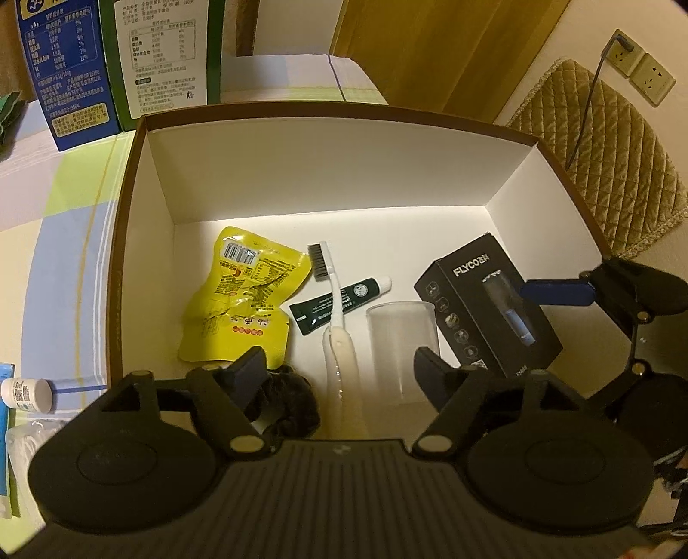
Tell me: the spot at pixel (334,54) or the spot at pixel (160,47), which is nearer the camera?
spot at pixel (160,47)

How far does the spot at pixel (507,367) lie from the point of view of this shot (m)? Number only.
0.207

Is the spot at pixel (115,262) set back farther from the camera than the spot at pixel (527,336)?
No

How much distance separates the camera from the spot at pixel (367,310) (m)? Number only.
0.247

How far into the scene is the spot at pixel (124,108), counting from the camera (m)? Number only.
0.256

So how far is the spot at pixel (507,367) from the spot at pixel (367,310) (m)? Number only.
0.118

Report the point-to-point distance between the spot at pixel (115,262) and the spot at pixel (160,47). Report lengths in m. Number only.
0.252

